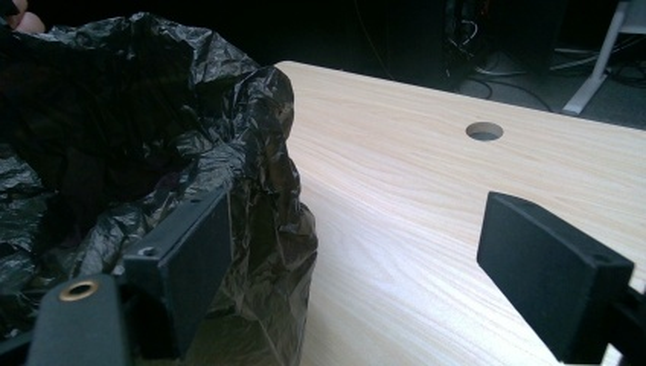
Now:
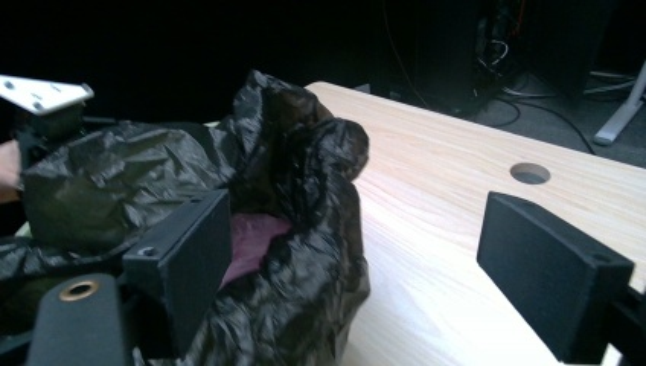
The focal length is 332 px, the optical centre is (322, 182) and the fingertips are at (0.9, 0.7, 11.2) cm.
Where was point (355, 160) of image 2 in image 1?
[282, 103]
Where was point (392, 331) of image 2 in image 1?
[347, 282]
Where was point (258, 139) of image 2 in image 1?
[196, 82]
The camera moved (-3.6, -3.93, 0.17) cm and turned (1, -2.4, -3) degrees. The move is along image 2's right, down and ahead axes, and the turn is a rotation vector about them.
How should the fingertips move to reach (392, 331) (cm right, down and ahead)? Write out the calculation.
In image 1: (347, 282)
Lens distortion: small
With the camera's turn undone = (347, 282) rotated by (-1, 2.4, 3) degrees = (356, 290)
Shift in y = 290 - 331 = -41 px
Pixels from centre = 290 - 182 = 108 px
Depth = (focal length · move down - pixels from centre · move ahead) / shift = (332 · (-3.93) - 108 · 0.17) / (-41) = (-1304.76 - 18.36) / (-41) = -1323.12 / (-41) = 32.3 cm
Right of the camera = (x - centre x) · depth / focal length = (392 - 322) · 32.3 / 332 = 6.8 cm
Down from the camera = (y - centre y) · depth / focal length = (331 - 182) · 32.3 / 332 = 14.5 cm
Offset = (right, down, depth) - fingertips = (6.8, 14.5, 32.3) - (0.9, 0.7, 11.2) = (5.9, 13.8, 21.1) cm
Between the fingers? no
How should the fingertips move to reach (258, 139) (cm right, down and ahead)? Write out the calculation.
In image 1: (196, 82)
Lens distortion: small
With the camera's turn undone = (196, 82) rotated by (-1, 2.4, 3) degrees = (217, 84)
Shift in y = 84 - 139 = -55 px
Pixels from centre = 84 - 182 = -98 px
Depth = (focal length · move down - pixels from centre · move ahead) / shift = (332 · (-3.93) - (-98) · 0.17) / (-55) = (-1304.76 - (-16.66)) / (-55) = -1288.1 / (-55) = 23.4 cm
Right of the camera = (x - centre x) · depth / focal length = (258 - 322) · 23.4 / 332 = -4.5 cm
Down from the camera = (y - centre y) · depth / focal length = (139 - 182) · 23.4 / 332 = -3.0 cm
Offset = (right, down, depth) - fingertips = (-4.5, -3.0, 23.4) - (0.9, 0.7, 11.2) = (-5.4, -3.7, 12.2) cm
Between the fingers? no
